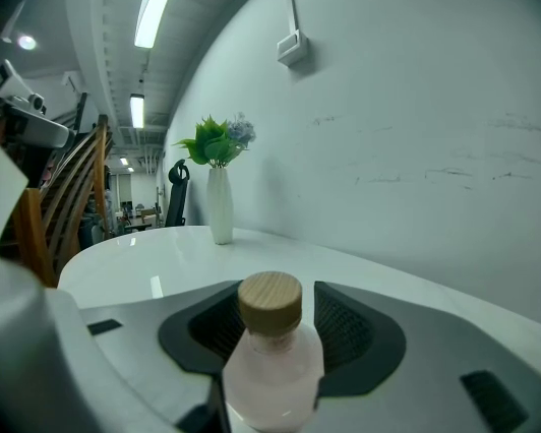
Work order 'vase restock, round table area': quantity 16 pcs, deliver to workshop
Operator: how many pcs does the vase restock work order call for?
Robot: The work order calls for 16 pcs.
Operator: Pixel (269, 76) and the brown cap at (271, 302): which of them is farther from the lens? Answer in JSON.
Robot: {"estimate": "pixel (269, 76)"}
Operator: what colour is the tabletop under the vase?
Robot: white
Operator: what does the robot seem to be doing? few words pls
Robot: gripping or handling a bottle
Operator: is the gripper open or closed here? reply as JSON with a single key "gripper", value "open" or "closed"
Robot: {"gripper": "closed"}
